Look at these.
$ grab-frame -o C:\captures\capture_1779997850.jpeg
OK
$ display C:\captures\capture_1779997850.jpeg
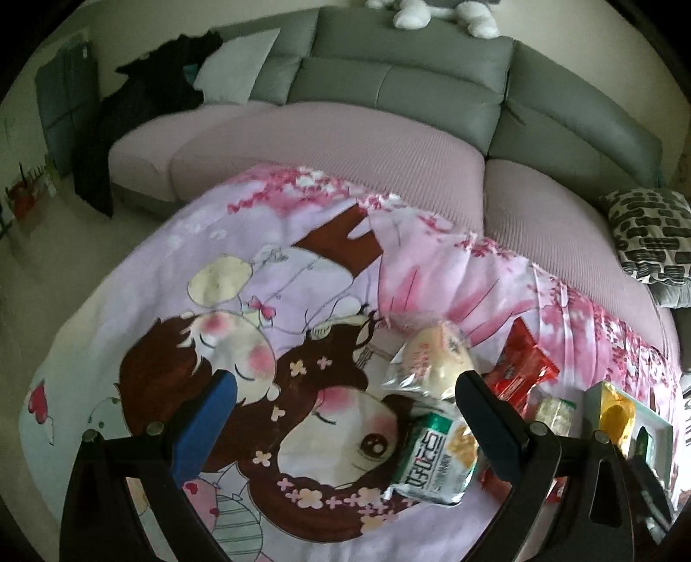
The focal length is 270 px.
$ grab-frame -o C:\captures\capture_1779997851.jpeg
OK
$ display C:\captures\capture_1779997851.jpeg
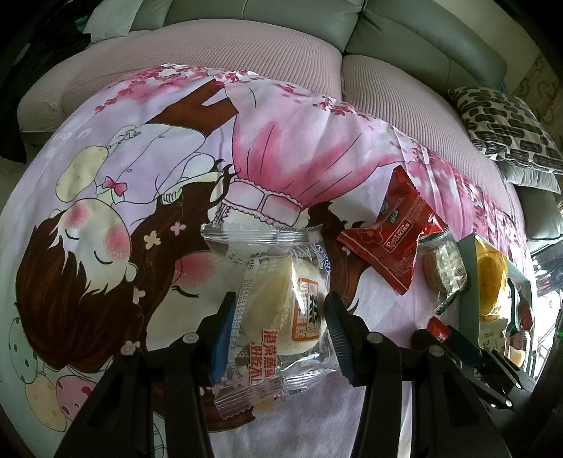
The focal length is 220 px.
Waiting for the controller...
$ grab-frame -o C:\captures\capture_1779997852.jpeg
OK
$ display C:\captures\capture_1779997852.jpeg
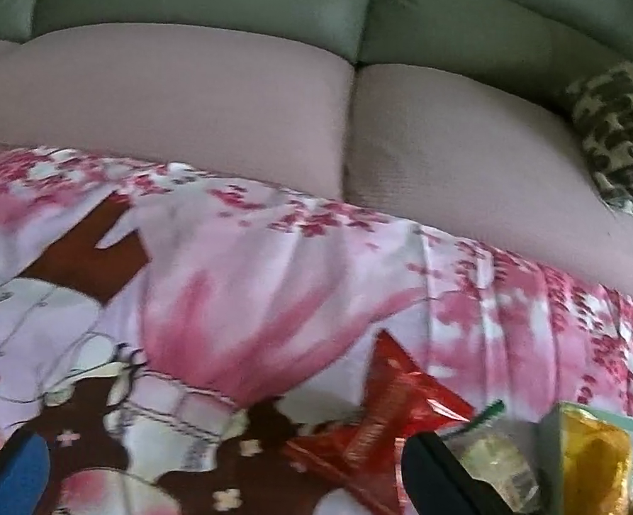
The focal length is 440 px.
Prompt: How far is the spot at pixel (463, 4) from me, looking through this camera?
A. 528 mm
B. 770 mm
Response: B

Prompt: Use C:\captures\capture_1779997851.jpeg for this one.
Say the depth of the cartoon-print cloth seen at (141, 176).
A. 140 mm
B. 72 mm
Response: A

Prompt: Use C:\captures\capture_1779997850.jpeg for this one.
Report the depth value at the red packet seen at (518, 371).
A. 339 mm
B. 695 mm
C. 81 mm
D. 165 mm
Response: D

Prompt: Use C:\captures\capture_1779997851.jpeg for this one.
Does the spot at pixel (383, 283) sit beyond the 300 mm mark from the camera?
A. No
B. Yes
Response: A

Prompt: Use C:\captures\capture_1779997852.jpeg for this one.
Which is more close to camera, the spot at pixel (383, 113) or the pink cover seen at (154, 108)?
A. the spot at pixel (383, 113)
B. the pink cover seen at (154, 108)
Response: B

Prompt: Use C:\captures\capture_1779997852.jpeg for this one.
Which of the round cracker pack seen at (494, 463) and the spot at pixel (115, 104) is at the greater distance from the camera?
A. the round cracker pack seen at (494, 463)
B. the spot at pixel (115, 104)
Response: B

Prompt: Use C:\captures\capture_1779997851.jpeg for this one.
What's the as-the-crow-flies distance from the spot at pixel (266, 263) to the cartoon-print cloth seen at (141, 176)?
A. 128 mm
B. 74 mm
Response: A

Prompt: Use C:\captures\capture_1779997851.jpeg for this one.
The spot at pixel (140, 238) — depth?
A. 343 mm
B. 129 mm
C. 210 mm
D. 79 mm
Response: B

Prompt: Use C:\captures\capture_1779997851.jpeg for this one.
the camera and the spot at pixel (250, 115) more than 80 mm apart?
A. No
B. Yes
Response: B

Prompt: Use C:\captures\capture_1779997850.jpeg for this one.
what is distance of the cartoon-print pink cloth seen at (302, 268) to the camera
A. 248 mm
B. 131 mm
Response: A

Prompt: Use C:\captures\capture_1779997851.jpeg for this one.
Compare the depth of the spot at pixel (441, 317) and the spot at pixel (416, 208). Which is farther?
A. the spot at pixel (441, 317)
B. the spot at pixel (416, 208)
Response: A

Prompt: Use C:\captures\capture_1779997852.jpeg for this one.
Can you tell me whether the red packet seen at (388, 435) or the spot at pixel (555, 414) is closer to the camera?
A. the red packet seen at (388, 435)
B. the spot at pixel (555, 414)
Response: A

